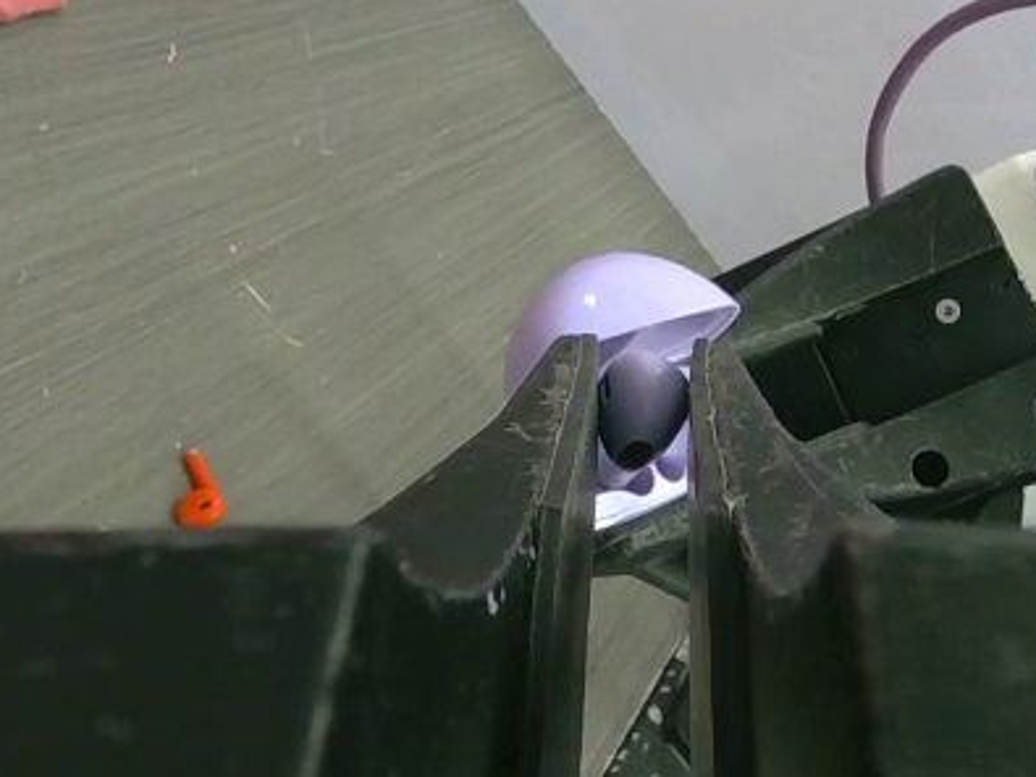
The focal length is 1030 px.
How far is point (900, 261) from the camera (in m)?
0.232
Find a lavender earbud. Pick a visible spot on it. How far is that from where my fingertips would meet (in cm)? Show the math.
Where the fingertips would meet: pixel (632, 362), depth ≈ 14.9 cm
Lavender earbud: pixel (641, 408), depth ≈ 14.4 cm
Forward = object depth - fingertip depth = 14.4 - 14.9 = -0.5 cm
Right of the fingertips ≈ 0.1 cm
Down from the fingertips ≈ 0.6 cm
Straight-line distance = √(forward² + right² + down²) = √((-0.5)² + 0.1² + 0.6²) = 0.8 cm
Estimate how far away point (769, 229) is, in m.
0.808
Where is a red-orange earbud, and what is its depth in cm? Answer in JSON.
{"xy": [198, 492], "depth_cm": 38.4}
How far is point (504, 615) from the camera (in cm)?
5.4
